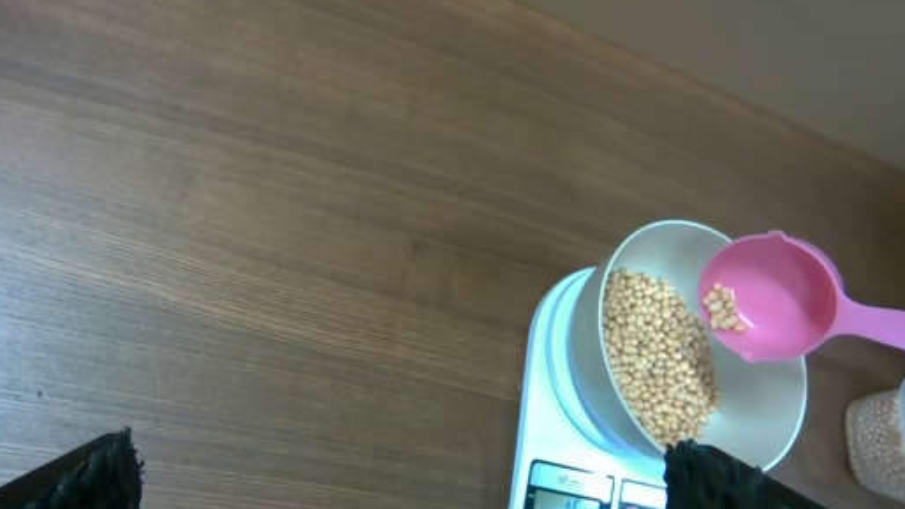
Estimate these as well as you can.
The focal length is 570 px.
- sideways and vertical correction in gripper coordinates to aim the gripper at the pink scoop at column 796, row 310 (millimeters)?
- Right: 221 millimeters; down: 95 millimeters.
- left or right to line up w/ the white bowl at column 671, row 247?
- Right.
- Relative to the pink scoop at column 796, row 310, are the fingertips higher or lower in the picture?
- Lower.
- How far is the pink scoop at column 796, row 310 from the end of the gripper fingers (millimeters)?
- 322 millimeters.
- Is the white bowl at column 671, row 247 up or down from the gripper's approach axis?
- Down.
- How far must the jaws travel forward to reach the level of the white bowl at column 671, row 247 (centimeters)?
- 30.5 centimeters.
